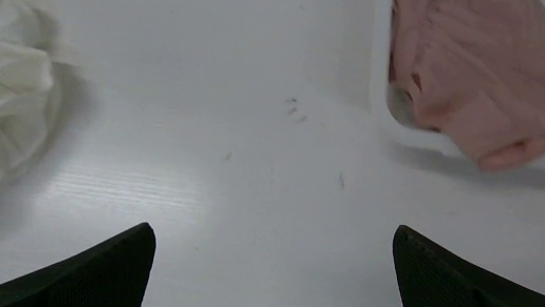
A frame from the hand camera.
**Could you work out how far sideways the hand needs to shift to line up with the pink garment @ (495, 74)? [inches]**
Right: 7.5in

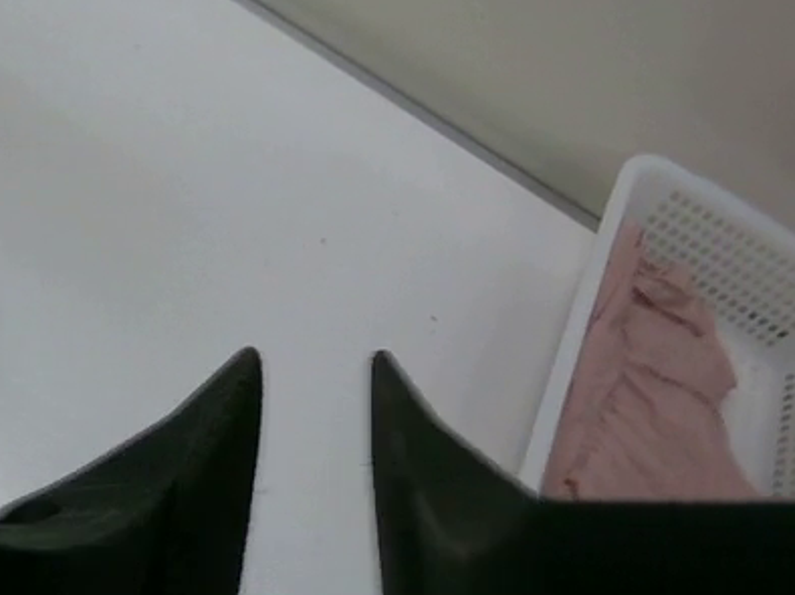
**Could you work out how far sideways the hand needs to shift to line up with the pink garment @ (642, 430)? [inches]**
Right: 8.1in

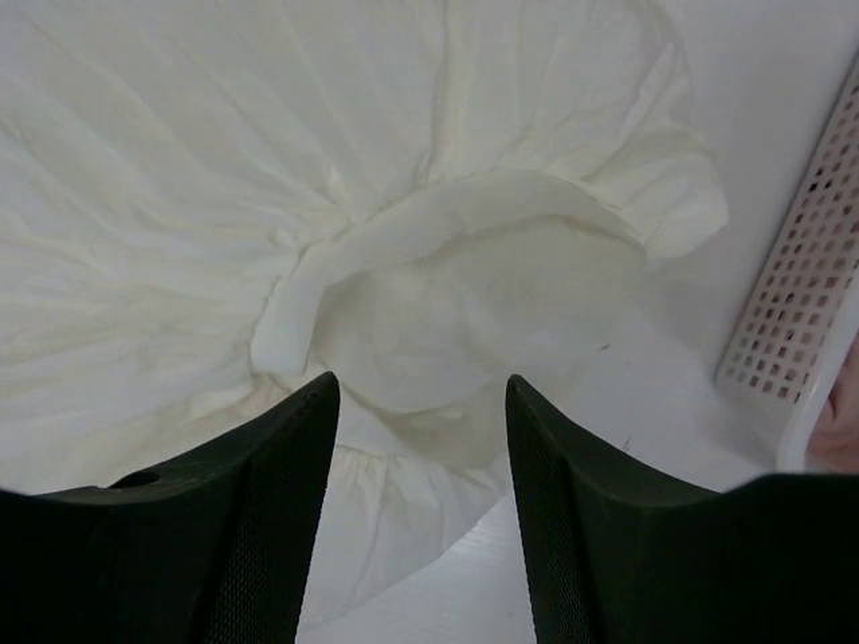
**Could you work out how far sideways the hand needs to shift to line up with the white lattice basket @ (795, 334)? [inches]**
Right: 7.8in

